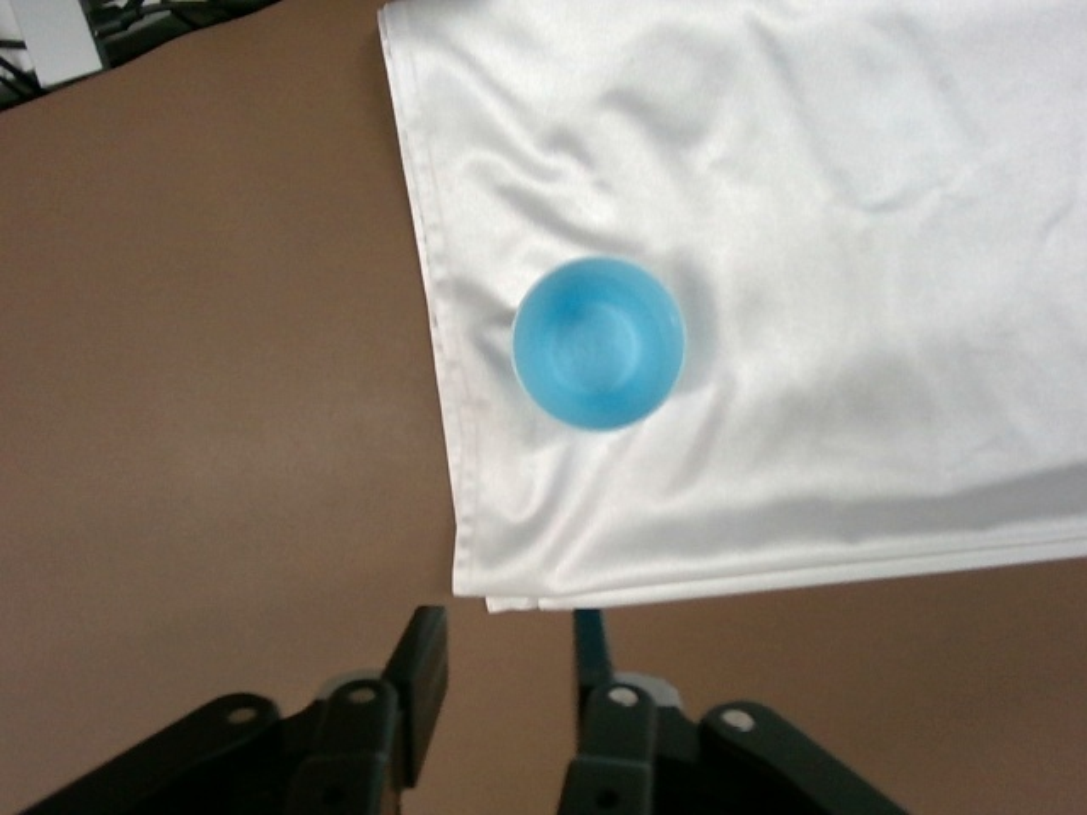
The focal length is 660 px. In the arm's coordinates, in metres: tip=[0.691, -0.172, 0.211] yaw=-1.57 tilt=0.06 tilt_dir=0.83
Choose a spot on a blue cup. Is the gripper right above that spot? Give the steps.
Blue cup: at (598, 330)
Going straight down, the gripper lands at: (548, 509)
Gap right in the picture ≈ 0.030 m
Gap up in the picture ≈ 0.099 m
Picture right, in the arm's axes = (cos(yaw), sin(yaw)) = (cos(-1.57), sin(-1.57)) = (0.001, -1.000)
Picture up, in the arm's axes = (-sin(yaw), cos(yaw)) = (1.000, 0.001)
Move = gap right × picture right + gap up × picture up = 0.030 × (0.001, -1.000) + 0.099 × (1.000, 0.001) = (0.099, -0.030) m
Target = tip + move = (0.691, -0.172) + (0.099, -0.030) = (0.790, -0.202) m
Distance to move = √(0.099² + (-0.030)²) = 0.103 m
Lined up (within 0.02 m)? 0.103 ≥ 0.02, so no
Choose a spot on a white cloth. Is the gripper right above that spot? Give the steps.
White cloth: at (846, 179)
Going straight down, the gripper lands at: (548, 509)
Gap right in the picture ≈ 0.165 m
Gap up in the picture ≈ 0.179 m
Picture right, in the arm's axes = (cos(yaw), sin(yaw)) = (cos(-1.57), sin(-1.57)) = (0.001, -1.000)
Picture up, in the arm's axes = (-sin(yaw), cos(yaw)) = (1.000, 0.001)
Move = gap right × picture right + gap up × picture up = 0.165 × (0.001, -1.000) + 0.179 × (1.000, 0.001) = (0.179, -0.165) m
Target = tip + move = (0.691, -0.172) + (0.179, -0.165) = (0.870, -0.337) m
Distance to move = √(0.179² + (-0.165)²) = 0.243 m
Lined up (within 0.02 m)? 0.243 ≥ 0.02, so no
